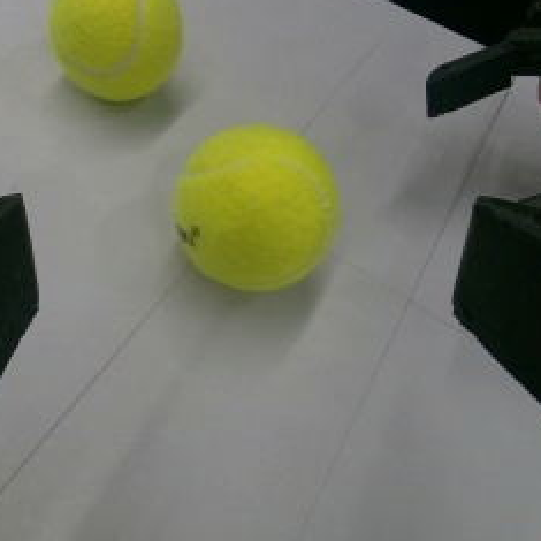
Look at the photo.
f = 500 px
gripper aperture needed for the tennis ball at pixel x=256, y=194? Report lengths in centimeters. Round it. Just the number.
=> 6
